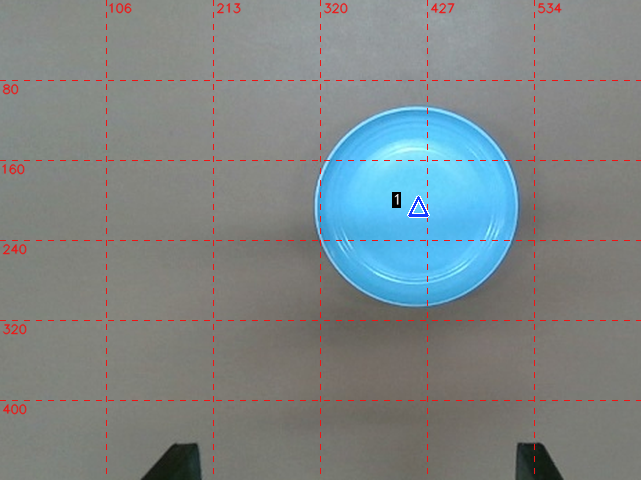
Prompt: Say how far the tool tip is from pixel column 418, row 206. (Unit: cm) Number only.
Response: 39.0

